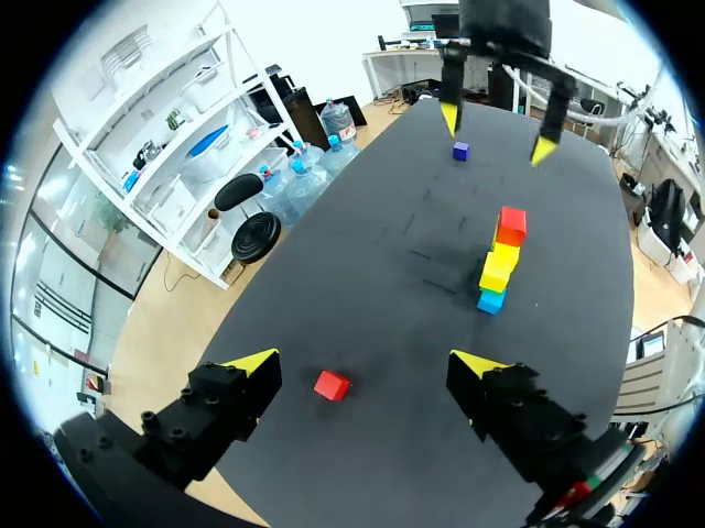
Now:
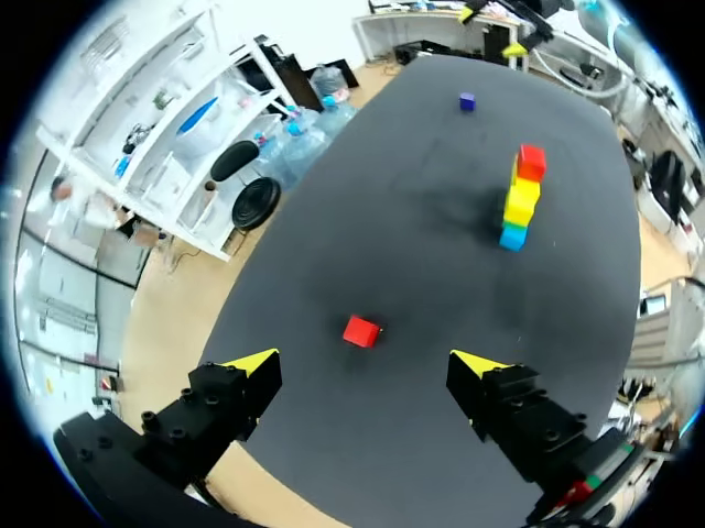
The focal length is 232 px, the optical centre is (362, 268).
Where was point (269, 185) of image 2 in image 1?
[270, 220]
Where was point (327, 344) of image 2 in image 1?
[300, 393]
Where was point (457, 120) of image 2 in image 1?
[449, 170]
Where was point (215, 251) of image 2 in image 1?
[214, 277]
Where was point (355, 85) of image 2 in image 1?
[362, 123]
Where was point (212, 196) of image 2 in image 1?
[215, 224]
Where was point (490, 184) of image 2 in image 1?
[475, 240]
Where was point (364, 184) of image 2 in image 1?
[349, 237]
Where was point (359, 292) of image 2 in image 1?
[334, 346]
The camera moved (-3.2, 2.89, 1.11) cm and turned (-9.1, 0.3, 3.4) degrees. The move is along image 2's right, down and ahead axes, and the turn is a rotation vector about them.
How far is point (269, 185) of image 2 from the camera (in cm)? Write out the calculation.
In image 1: (270, 220)
Lens distortion: too large to triangulate
Depth: about 102.9 cm
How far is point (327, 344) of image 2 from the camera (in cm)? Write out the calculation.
In image 1: (300, 393)
Lens distortion: too large to triangulate
Depth: about 30.2 cm
